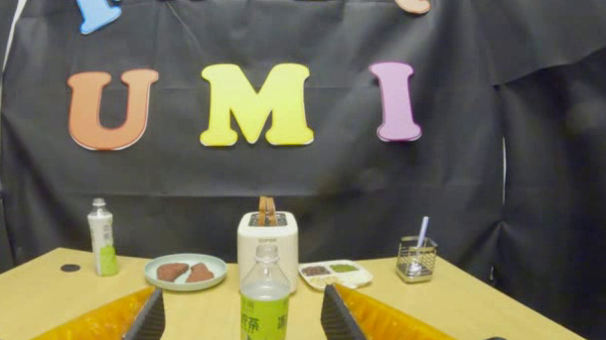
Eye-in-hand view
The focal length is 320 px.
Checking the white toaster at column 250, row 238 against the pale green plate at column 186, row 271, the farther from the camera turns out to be the pale green plate.
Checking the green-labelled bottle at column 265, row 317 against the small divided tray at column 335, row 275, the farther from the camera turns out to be the small divided tray.
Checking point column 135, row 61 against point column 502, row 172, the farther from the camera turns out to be point column 502, row 172.
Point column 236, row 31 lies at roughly 944 millimetres from the camera.
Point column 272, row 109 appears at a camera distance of 969 millimetres.
